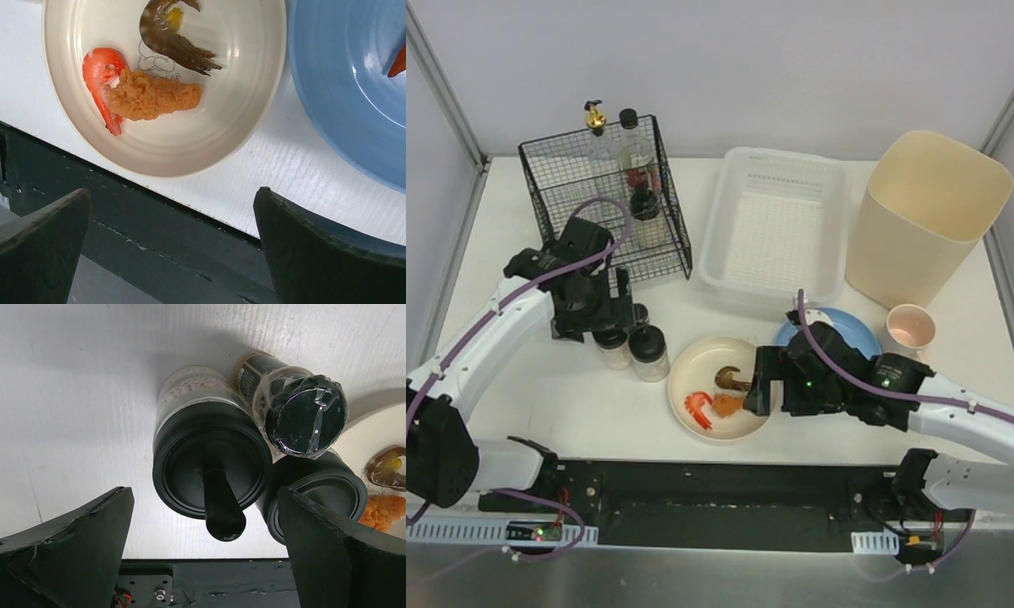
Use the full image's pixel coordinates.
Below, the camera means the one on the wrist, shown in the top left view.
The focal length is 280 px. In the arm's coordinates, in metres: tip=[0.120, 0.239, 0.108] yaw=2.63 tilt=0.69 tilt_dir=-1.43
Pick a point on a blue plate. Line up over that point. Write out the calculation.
Blue plate: at (367, 131)
Spot straight below the gripper: (216, 154)
Gap right in the image ≈ 0.091 m
Gap up in the image ≈ 0.025 m
Image right, in the arm's axes = (cos(yaw), sin(yaw)) = (cos(2.63), sin(2.63)) = (-0.872, 0.490)
Image up, in the arm's axes = (-sin(yaw), cos(yaw)) = (-0.490, -0.872)
Move = gap right × image right + gap up × image up = 0.091 × (-0.872, 0.490) + 0.025 × (-0.490, -0.872) = (-0.092, 0.023) m
Target = tip + move = (0.120, 0.239) + (-0.092, 0.023) = (0.028, 0.262) m
Distance to move = √((-0.092)² + 0.023²) = 0.095 m
Already lined up (within 0.02 m)? 0.095 ≥ 0.02, so no
